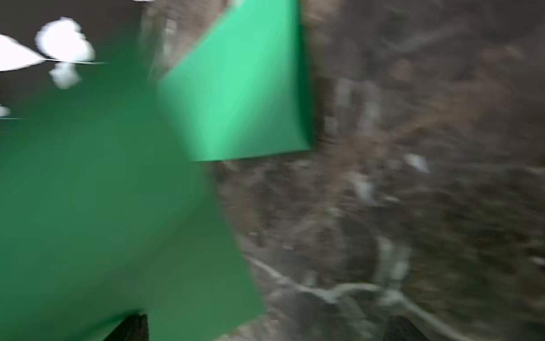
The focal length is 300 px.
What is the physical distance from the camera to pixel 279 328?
0.768ft

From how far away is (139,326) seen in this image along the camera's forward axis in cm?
8.7

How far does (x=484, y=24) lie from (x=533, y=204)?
0.181 feet

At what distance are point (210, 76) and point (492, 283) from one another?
240 mm

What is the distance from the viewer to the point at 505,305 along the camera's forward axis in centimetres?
10.7

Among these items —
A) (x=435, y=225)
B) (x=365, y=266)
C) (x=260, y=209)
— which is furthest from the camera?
(x=260, y=209)

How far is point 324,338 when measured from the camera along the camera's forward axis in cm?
19.0

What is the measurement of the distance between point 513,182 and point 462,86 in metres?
0.03

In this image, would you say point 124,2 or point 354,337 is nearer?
point 354,337

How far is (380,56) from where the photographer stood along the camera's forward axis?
0.426ft

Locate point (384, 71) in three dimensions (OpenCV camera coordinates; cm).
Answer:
(4.8, -4.0, 12.9)

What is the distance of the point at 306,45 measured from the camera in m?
0.17

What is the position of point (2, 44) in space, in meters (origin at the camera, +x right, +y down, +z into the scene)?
(-0.416, -0.180, 0.435)

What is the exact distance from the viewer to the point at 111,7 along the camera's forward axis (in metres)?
0.43

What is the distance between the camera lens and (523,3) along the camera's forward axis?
89mm

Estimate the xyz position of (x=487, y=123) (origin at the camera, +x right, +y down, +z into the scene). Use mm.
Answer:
(72, -15, 102)

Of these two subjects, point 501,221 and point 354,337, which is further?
point 354,337

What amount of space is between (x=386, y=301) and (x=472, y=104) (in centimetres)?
9.1

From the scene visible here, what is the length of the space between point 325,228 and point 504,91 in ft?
0.34

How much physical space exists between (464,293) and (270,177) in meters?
0.13

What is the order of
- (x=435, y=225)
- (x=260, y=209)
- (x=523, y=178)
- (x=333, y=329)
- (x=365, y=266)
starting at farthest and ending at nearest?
(x=260, y=209) → (x=333, y=329) → (x=365, y=266) → (x=435, y=225) → (x=523, y=178)

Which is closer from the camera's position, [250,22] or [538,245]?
[538,245]

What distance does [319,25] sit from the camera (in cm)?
15.4
